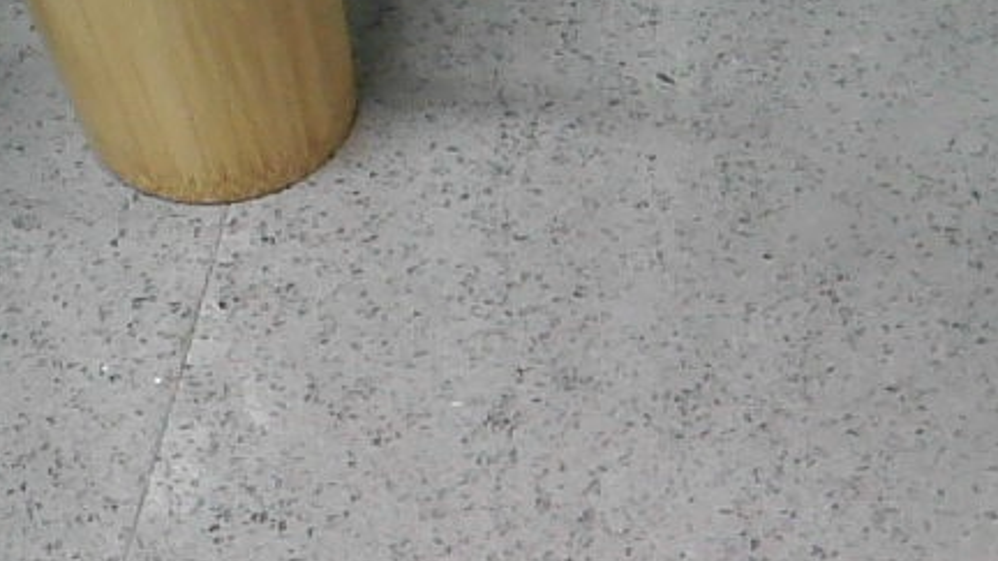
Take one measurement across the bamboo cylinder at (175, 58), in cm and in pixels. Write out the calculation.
Physical span ~ 7.7 cm
Edges: (54, 58), (349, 58)
Apparent span = 349 - 54 = 295 px
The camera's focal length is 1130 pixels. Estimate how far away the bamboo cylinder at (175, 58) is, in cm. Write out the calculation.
Distance = focal length * physical span / apparent span = 1130 * 7.7 / 295 = 29.5 cm
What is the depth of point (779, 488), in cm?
28.6
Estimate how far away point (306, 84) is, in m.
0.310
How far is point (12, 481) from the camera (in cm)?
28.3
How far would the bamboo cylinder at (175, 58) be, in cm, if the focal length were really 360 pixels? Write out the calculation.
Distance = focal length * physical span / apparent span = 360 * 7.7 / 295 = 9.4 cm
